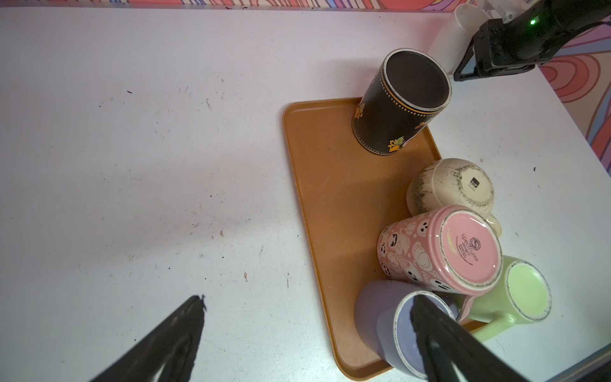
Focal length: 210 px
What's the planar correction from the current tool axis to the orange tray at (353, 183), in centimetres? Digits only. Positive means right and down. [7.9, 6.2]
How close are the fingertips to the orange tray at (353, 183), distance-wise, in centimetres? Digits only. 27.1
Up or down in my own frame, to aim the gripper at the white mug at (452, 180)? down
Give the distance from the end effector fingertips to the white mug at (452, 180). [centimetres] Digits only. 27.1
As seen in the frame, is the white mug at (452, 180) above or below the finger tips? above
